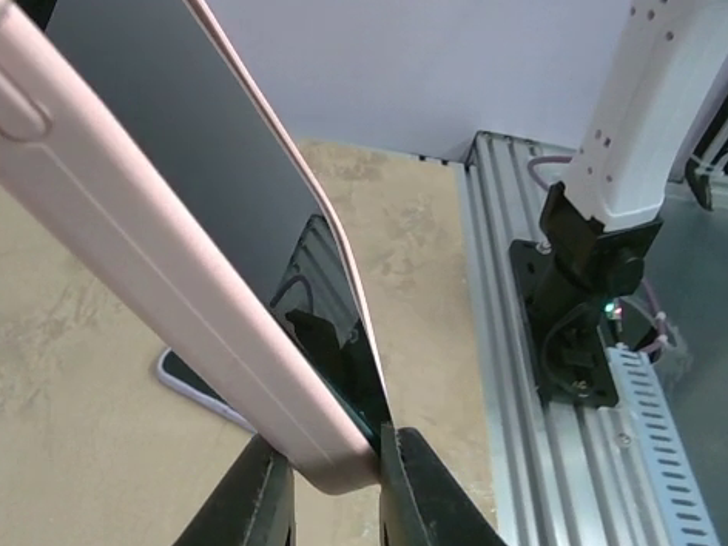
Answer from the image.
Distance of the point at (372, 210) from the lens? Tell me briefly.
The point at (372, 210) is at a depth of 26.0 inches.
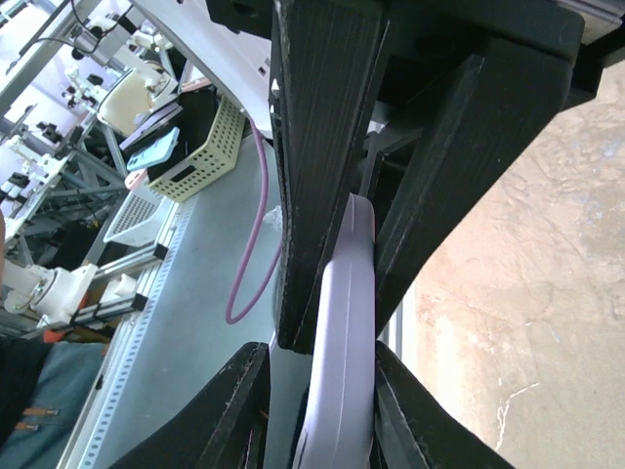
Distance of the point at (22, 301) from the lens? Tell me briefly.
The point at (22, 301) is at a depth of 33.0 inches.
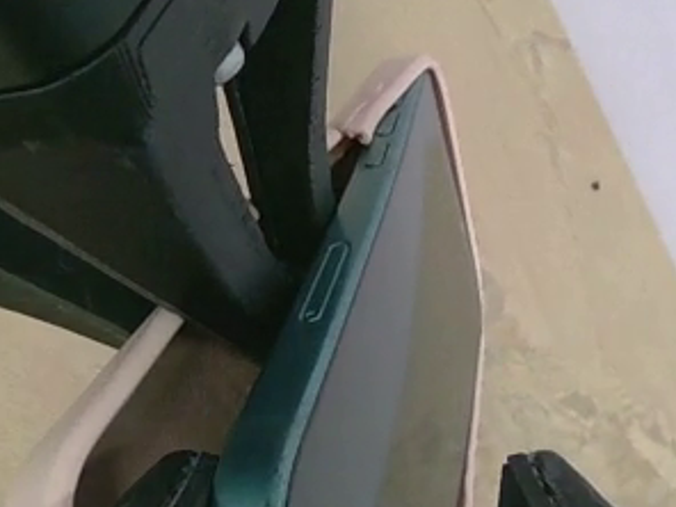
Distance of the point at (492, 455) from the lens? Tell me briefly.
The point at (492, 455) is at a depth of 14.7 inches.
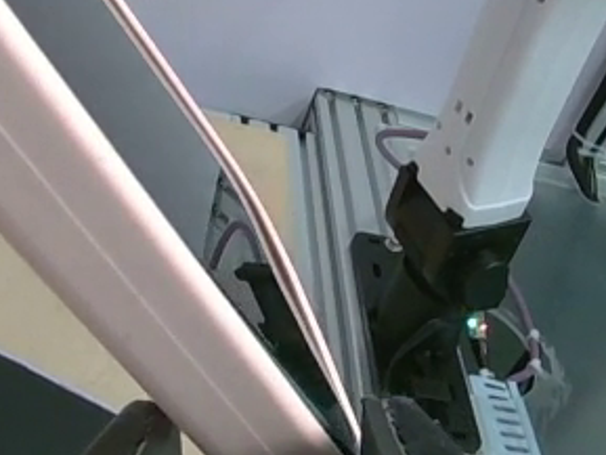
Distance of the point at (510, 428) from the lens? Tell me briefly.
The point at (510, 428) is at a depth of 23.5 inches.
